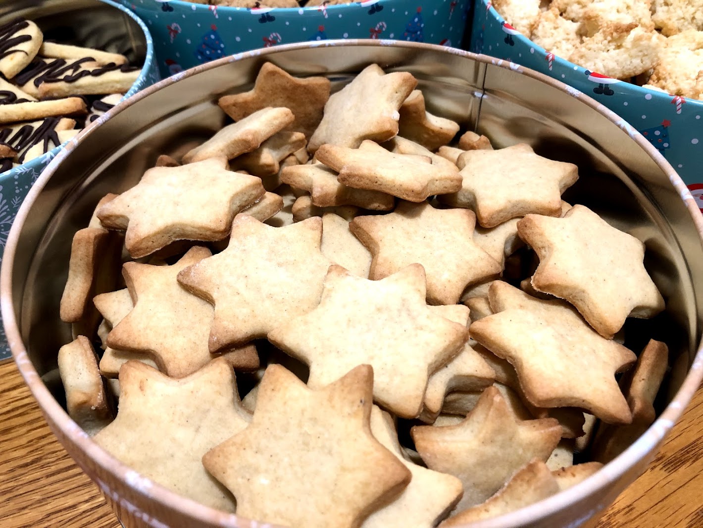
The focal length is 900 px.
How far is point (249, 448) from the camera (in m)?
0.251
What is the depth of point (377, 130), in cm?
33.5
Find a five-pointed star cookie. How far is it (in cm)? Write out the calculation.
Position in the image: (374, 336)
Edges: (277, 326), (458, 350)
Size in the image = sqrt((458 - 277)**2 + (350 - 326)**2) = 183 px
Physical size ~ 5.6 cm
Distance from the camera = focal length * physical size / size in the image = 900 * 5.6 / 183 = 27.5 cm
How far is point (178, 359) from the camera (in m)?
0.288
